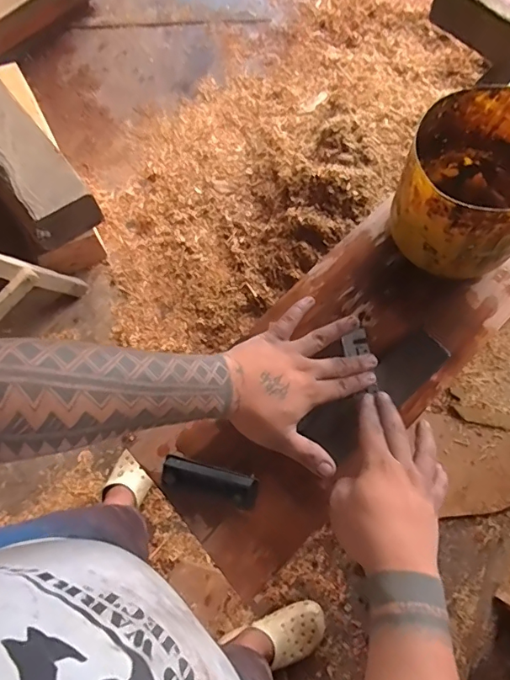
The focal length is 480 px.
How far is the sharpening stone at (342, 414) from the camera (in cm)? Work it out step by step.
Opposite edges: (318, 445), (430, 337)
Actual size: about 18.4 cm
Apparent size = sqrt((430 - 318)^2 + (445 - 337)^2) = 156 px
Depth = focal length * actual size / apparent size = 480 * 18.4 / 156 = 56.6 cm
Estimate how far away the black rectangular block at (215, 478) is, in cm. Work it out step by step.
Opposite edges: (162, 469), (257, 495)
Actual size: about 10.9 cm
Apparent size = sqrt((257 - 162)^2 + (495 - 469)^2) = 98 px
Depth = focal length * actual size / apparent size = 480 * 10.9 / 98 = 53.4 cm
